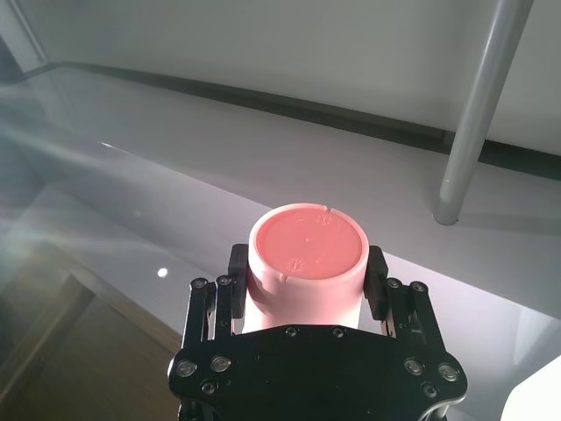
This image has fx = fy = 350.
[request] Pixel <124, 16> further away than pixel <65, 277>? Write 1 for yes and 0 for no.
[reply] 0
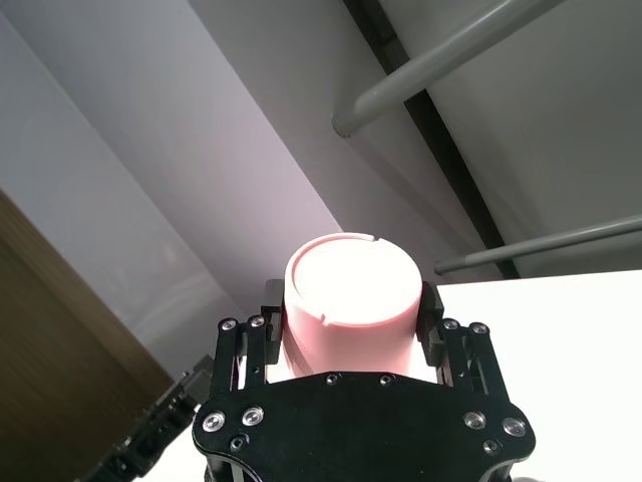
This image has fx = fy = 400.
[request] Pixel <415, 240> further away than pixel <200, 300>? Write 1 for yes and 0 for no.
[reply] 0
